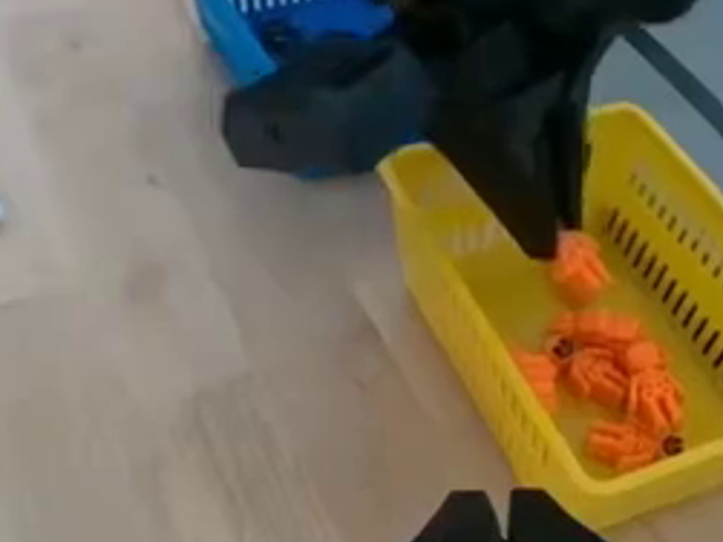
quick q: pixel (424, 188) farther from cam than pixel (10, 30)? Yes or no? no
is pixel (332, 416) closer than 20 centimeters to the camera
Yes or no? no
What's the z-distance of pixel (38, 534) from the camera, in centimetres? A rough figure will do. roughly 29 centimeters
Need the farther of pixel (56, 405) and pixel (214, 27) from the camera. pixel (214, 27)
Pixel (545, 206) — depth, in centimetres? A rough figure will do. roughly 32 centimeters
